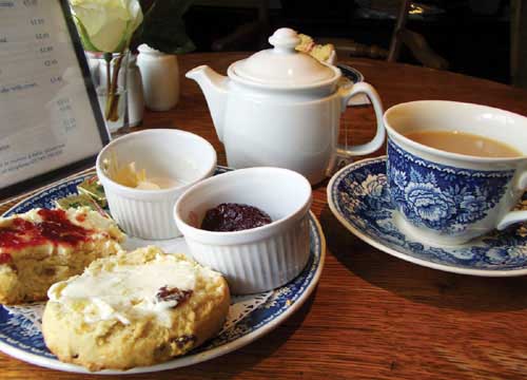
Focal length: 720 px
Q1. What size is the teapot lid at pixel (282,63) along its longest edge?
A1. 7.7 cm

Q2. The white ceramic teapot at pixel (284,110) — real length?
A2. 15.9 cm

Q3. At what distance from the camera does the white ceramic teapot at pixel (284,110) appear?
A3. 54.1 cm

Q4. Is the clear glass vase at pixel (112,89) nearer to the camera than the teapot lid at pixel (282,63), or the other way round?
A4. the teapot lid

